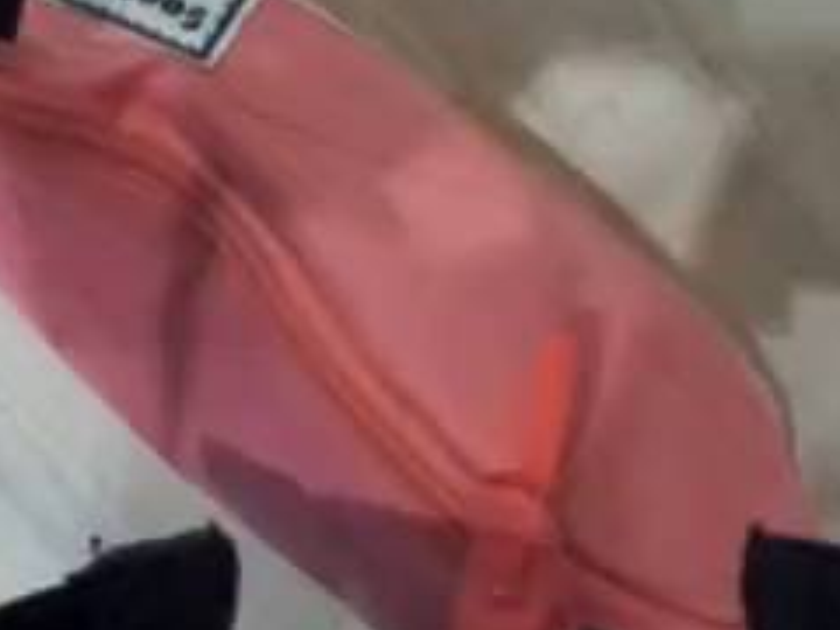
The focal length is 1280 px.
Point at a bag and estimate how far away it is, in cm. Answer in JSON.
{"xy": [351, 309], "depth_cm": 20.4}
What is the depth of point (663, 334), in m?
0.228
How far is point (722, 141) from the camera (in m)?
0.264
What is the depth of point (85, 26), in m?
0.227
